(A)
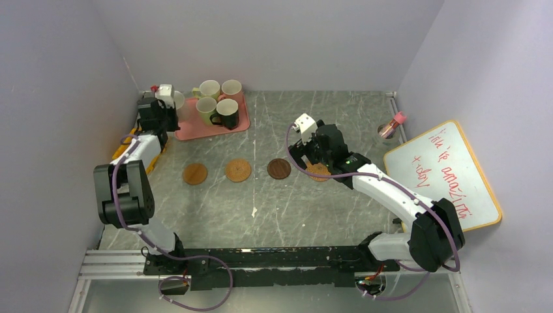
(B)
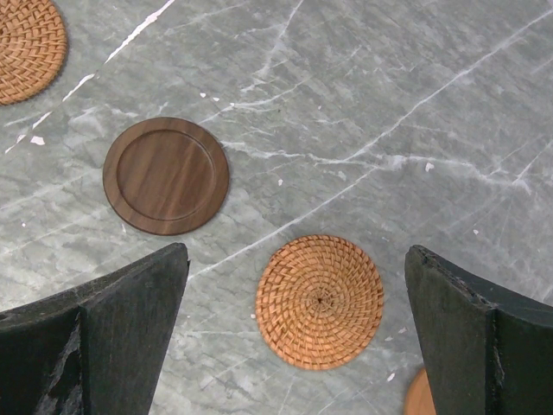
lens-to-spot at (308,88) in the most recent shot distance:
324 mm
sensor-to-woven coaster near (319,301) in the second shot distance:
301 mm
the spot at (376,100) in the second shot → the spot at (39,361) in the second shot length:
320 mm
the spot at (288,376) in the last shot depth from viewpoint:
294 mm
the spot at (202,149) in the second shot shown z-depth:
296 mm
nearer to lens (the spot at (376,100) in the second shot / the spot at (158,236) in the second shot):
the spot at (158,236) in the second shot
